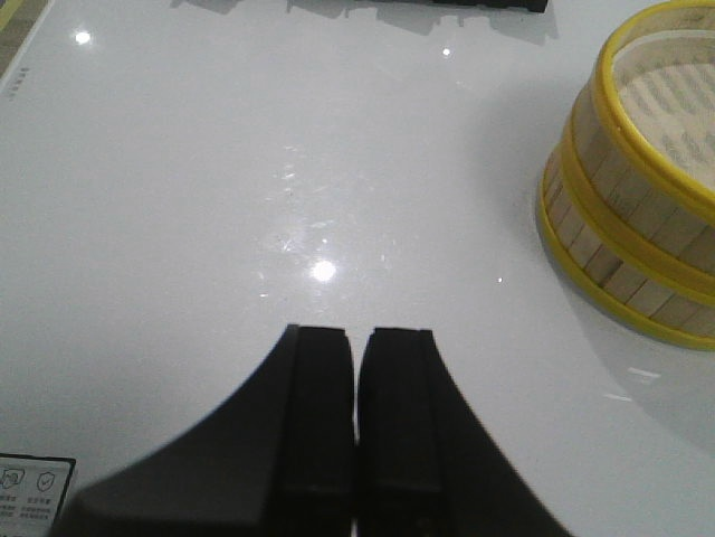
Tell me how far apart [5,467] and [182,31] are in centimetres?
41.5

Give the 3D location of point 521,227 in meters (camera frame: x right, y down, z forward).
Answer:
(0.130, -0.013, 0.439)

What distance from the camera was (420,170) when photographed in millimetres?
467

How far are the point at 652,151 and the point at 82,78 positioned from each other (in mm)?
476

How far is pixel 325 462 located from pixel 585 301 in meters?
0.371

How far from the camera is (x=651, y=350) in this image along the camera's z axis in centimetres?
38.5

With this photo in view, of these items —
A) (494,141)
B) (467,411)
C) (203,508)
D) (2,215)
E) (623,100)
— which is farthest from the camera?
(494,141)

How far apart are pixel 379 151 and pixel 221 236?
155mm

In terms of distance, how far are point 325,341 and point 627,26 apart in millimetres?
372

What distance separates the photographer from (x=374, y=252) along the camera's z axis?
0.419 m

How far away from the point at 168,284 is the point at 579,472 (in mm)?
299

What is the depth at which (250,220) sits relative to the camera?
427mm

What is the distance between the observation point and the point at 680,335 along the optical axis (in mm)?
377

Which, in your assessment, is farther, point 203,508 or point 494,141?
point 494,141

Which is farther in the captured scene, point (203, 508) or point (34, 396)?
point (34, 396)

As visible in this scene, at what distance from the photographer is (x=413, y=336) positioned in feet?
0.369

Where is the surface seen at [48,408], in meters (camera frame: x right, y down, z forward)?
(-0.193, 0.103, 0.343)

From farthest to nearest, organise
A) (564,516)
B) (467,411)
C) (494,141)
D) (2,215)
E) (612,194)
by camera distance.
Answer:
(494,141), (2,215), (612,194), (564,516), (467,411)

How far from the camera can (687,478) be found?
33.9 centimetres

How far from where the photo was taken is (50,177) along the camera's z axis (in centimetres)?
44.4

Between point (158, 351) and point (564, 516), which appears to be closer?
point (564, 516)

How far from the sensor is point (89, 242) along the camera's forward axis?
41.2cm

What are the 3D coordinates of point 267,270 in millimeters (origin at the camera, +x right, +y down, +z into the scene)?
(-67, 20, 405)
